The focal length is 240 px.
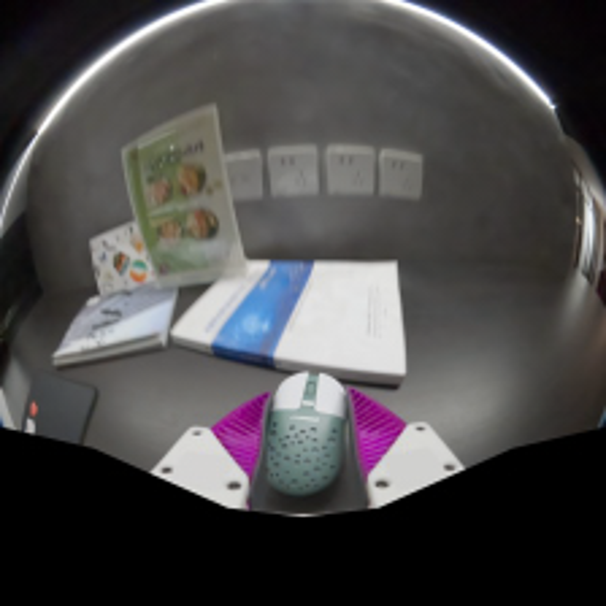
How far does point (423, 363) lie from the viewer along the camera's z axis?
0.258 meters

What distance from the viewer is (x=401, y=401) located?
218 mm

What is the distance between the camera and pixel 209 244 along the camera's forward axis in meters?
0.386

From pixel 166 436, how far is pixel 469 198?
2.182 ft

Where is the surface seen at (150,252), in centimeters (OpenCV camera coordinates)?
(-30.6, -9.8, 39.3)

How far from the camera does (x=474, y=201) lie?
390mm

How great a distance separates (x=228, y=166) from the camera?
37.1 centimetres

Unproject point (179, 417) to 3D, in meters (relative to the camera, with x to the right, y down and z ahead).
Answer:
(-0.133, 0.125, 0.207)

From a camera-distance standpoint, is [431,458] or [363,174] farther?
[363,174]

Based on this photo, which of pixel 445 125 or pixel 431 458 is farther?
pixel 445 125

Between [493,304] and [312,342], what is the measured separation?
14.45 inches

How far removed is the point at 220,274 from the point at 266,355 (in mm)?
224

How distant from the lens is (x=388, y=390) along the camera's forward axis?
0.233m

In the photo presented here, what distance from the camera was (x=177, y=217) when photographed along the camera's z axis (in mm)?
356

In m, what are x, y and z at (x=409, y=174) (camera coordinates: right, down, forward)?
(0.206, -0.248, 0.376)

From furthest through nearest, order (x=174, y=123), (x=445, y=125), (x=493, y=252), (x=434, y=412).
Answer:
(x=493, y=252), (x=445, y=125), (x=174, y=123), (x=434, y=412)

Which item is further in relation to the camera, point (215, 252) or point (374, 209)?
point (374, 209)

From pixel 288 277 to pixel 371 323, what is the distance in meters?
0.166

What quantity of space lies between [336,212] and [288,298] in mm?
207

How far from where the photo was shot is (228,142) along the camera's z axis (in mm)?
348

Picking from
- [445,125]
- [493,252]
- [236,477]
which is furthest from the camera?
[493,252]

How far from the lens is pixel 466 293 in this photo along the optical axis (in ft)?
1.241

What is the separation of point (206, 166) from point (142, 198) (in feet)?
0.493
